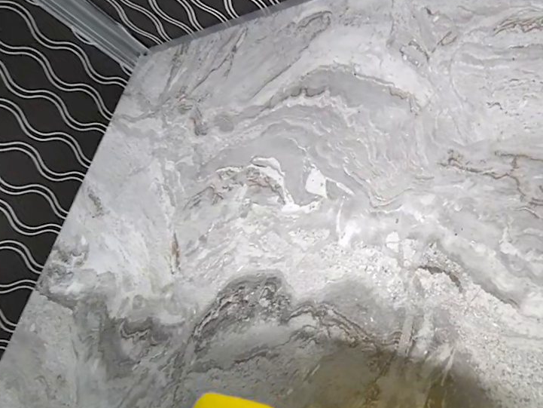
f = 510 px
Give the depth of the spot at pixel (502, 84) relative to the camera. Use mm. Reply in plain English.
Answer:
About 354 millimetres.
Between the spot at pixel (491, 180) and the spot at pixel (541, 317), which is nearer the lens? Reply in plain English.
Answer:
The spot at pixel (541, 317) sits closer.
Tell me how far into the scene the spot at pixel (354, 89) sits, measured from the camera. Use mm. Reply in plain English.
Answer:
Somewhere near 477 millimetres.
Which is farther away in this picture, the spot at pixel (83, 273) or the spot at pixel (519, 142)? Reply in plain English.
Answer:
Farther: the spot at pixel (83, 273)
What distance is the spot at pixel (47, 217) from the camera at? Use mm. Reply in plain English.
Answer:
Estimated at 860 millimetres.
How far apart are the spot at pixel (491, 180) and the spot at pixel (83, 273) in real space, point to point? Use mm. Reply in plain English.
Answer:
The distance is about 531 millimetres.
